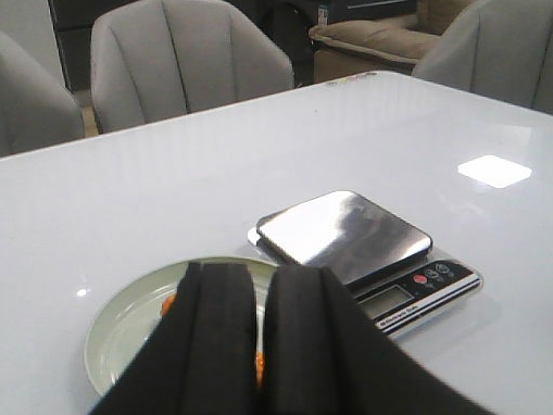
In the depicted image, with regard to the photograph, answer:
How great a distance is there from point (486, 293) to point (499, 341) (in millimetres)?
63

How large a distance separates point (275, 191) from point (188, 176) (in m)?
0.13

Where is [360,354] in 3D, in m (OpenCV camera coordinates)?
(0.013, 0.022, 0.082)

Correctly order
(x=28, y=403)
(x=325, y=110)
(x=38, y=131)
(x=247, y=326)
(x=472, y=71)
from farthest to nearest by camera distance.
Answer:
1. (x=472, y=71)
2. (x=38, y=131)
3. (x=325, y=110)
4. (x=28, y=403)
5. (x=247, y=326)

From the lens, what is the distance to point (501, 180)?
71.6 centimetres

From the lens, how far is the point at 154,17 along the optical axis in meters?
1.22

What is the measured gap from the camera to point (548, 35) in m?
1.15

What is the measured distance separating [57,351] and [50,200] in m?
0.29

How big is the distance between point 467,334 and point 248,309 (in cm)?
42.0

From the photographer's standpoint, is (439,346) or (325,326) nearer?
(325,326)

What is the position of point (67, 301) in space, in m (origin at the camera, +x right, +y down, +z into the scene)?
(-0.203, 0.091, 0.521)

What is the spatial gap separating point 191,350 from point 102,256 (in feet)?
1.74

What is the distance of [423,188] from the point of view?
704mm

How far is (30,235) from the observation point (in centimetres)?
62.8

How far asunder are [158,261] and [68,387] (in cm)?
17.4

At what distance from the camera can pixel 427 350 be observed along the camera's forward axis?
456mm

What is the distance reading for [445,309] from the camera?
0.47 metres

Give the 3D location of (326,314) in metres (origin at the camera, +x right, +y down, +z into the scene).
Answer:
(0.009, 0.020, 0.100)

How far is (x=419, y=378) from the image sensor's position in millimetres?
77

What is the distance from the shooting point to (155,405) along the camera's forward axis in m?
0.07

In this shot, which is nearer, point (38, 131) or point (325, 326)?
point (325, 326)

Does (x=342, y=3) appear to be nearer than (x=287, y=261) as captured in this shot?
No

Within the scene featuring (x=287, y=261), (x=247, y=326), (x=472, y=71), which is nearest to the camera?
(x=247, y=326)
